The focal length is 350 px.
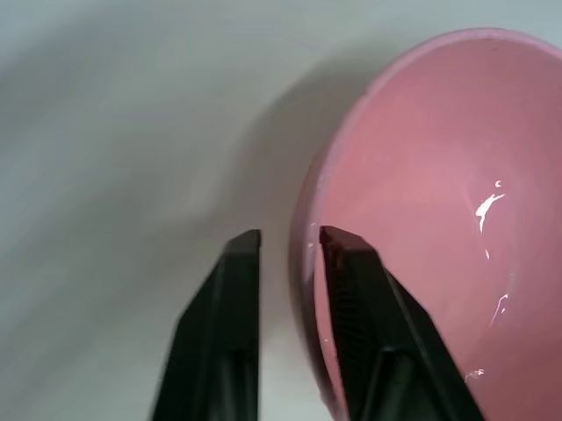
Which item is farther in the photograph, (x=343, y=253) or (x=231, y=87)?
(x=231, y=87)

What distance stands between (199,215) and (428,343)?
3.26 inches

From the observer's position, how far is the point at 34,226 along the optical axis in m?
0.107

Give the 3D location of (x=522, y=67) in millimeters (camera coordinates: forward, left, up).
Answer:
(100, -72, 42)

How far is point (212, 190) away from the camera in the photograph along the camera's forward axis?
0.403 ft

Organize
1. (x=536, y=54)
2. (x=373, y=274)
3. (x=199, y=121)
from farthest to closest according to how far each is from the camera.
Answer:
(x=199, y=121), (x=536, y=54), (x=373, y=274)

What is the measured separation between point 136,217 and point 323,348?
7.3 cm

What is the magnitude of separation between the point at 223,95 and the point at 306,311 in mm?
85

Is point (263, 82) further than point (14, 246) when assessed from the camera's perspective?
Yes

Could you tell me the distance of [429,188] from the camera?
0.138 meters

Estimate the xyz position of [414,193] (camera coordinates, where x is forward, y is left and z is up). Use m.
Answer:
(0.136, -0.054, 0.006)

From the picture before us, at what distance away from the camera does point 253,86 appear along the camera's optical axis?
13.1 centimetres

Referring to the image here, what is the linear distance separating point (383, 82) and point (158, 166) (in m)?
0.077

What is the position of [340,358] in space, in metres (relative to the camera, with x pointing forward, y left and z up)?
(0.073, -0.014, -0.031)

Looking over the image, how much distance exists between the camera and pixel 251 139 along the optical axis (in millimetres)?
128

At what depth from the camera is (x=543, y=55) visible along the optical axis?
3.77 inches

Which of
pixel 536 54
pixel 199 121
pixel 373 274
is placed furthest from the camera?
pixel 199 121

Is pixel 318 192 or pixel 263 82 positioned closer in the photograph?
pixel 318 192

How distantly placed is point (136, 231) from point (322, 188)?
0.067 metres

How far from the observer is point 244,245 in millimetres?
78

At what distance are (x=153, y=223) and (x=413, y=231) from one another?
9.9cm

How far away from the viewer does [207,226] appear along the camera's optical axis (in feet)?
0.397

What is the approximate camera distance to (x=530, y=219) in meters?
0.147
